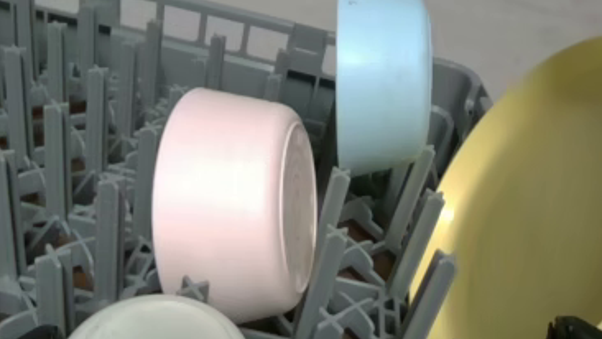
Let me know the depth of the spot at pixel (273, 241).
Roughly 22.0 cm.
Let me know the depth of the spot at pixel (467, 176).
Roughly 33.9 cm.
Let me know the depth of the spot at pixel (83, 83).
Roughly 47.7 cm.
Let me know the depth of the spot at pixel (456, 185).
Roughly 34.3 cm.
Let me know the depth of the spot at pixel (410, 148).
Roughly 28.9 cm.
